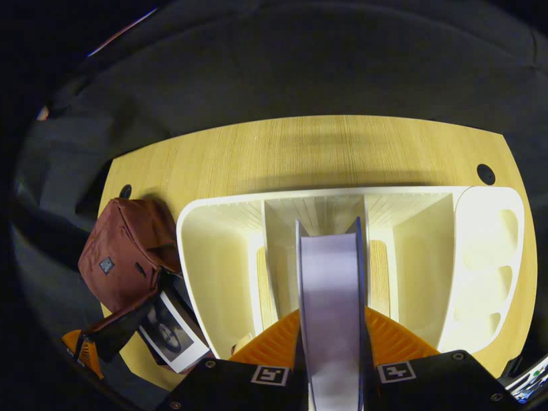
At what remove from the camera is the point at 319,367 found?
8.8cm

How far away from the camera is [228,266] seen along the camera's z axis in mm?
270

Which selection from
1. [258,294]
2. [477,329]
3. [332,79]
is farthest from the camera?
[258,294]

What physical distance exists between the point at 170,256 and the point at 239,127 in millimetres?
315

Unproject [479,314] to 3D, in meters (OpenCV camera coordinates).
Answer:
(0.205, 0.128, 0.114)

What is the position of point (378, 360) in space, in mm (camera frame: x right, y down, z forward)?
(41, 78, 62)

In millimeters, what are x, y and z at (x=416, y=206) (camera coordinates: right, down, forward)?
(141, -1, 180)

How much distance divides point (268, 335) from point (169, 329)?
11.99 inches

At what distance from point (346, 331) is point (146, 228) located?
13.81 inches

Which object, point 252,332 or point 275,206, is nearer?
point 275,206

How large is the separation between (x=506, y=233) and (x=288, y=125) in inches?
16.23

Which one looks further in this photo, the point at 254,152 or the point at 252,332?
the point at 254,152

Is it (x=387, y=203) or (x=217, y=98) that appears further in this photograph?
(x=217, y=98)

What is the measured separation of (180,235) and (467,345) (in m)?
0.334

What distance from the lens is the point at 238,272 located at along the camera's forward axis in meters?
0.293

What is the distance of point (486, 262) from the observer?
12.0 cm

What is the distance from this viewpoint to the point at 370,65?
0.206 metres

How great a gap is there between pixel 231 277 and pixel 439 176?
1.320 feet

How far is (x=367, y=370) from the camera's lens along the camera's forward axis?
0.058 m

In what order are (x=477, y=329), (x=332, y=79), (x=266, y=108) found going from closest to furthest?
(x=477, y=329), (x=332, y=79), (x=266, y=108)

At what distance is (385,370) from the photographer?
1.93 inches

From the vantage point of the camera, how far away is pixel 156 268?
29.0 centimetres

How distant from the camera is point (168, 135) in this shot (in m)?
0.454
